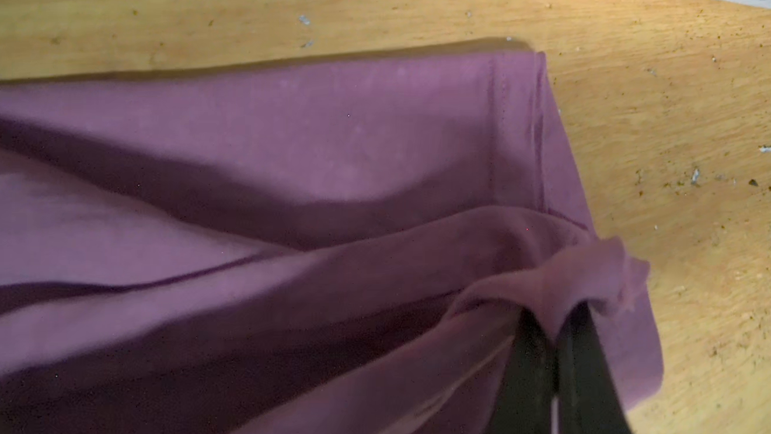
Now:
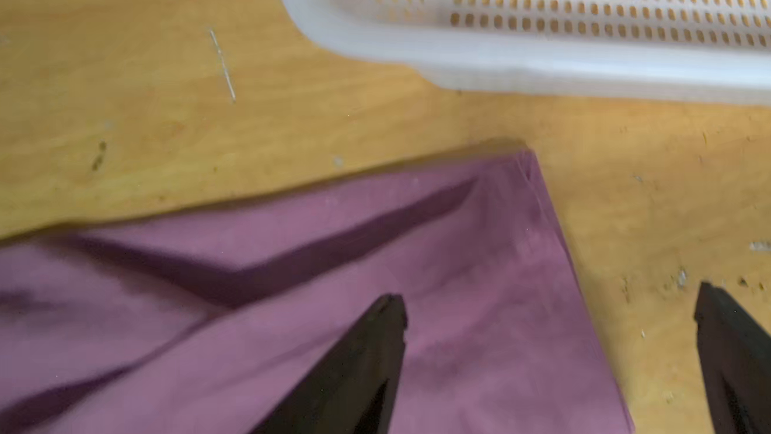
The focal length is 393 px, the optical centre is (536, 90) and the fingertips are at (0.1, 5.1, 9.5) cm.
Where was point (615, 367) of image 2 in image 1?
[628, 259]
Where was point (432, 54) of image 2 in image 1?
out of view
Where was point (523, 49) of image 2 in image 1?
out of view
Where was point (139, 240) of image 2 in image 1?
[5, 106]
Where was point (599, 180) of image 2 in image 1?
[612, 71]
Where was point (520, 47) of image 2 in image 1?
out of view
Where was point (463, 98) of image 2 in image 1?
out of view
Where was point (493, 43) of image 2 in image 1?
out of view
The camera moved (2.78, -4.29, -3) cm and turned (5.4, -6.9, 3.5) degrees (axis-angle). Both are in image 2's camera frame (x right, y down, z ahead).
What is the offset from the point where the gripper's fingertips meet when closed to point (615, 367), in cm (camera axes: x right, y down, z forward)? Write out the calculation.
Same point in image 1: (628, 259)
Lens distortion: small
Corrected for the turn = (628, 259) rotated by (-5.4, 6.9, -3.5) degrees = (698, 305)
Parallax in x = 698 − 615 = 83 px
Pixels from centre = 698 − 536 = 162 px
Depth = (focal length × move right − pixels from centre × move ahead) / parallax = (393 × 2.78 − 162 × (-3)) / 83 = (1092.54 − (-486)) / 83 = 1578.54 / 83 = 19.0 cm
Right of the camera ≈ 3.8 cm
Down from the camera ≈ 12.5 cm
From the fingertips = (right, down, depth) − fingertips = (3.8, 12.5, 19.0) − (0.1, 5.1, 9.5) = (3.7, 7.4, 9.5) cm
Between the fingers? no
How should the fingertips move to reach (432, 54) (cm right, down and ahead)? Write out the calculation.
Same point in image 1: out of view, so can't triangulate
Depth by eye ≈ 13.7 cm
Right of the camera = (x − centre x) × depth / focal length = (432 − 536) × 13.7 / 393 = -3.6 cm
Down from the camera = (y − centre y) × depth / focal length = (54 − 90) × 13.7 / 393 = -1.3 cm
From the fingertips = (right, down, depth) − fingertips = (-3.6, -1.3, 13.7) − (0.1, 5.1, 9.5) = (-3.7, -6.4, 4.2) cm
Between the fingers? no
